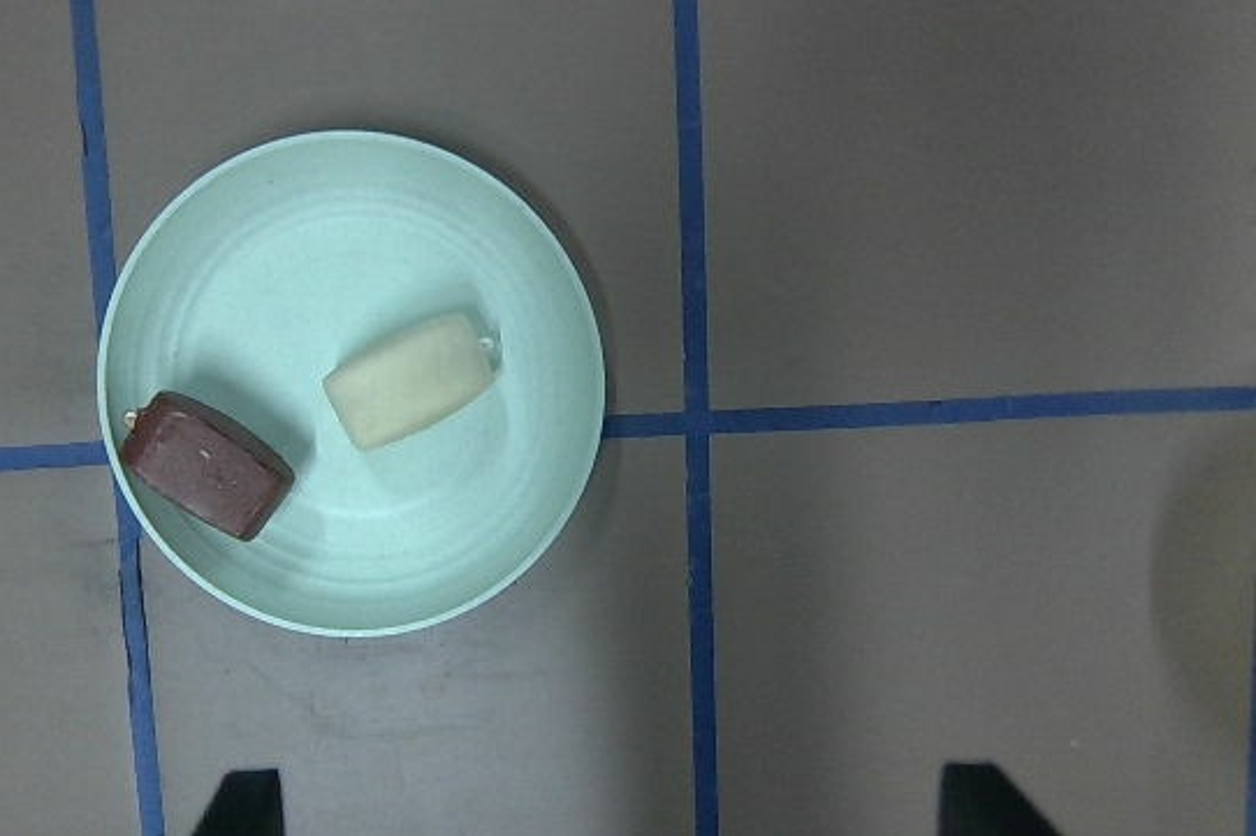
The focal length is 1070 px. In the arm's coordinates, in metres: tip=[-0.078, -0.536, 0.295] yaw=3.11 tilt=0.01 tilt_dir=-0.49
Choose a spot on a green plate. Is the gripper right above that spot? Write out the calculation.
Green plate: pixel (320, 242)
Going straight down, the gripper lands at: (559, 480)
Gap right in the image ≈ -0.097 m
Gap up in the image ≈ 0.097 m
Image right, in the arm's axes = (cos(yaw), sin(yaw)) = (cos(3.11), sin(3.11)) = (-1.000, 0.032)
Image up, in the arm's axes = (-sin(yaw), cos(yaw)) = (-0.032, -1.000)
Move = gap right · image right + gap up · image up = -0.097 · (-1.000, 0.032) + 0.097 · (-0.032, -1.000) = (0.094, -0.100) m
Goal = tip + move = (-0.078, -0.536) + (0.094, -0.100) = (0.016, -0.636) m
Length of the move = √(0.094² + (-0.100)²) = 0.137 m
Lined up (within 0.02 m)? 0.137 ≥ 0.02, so no
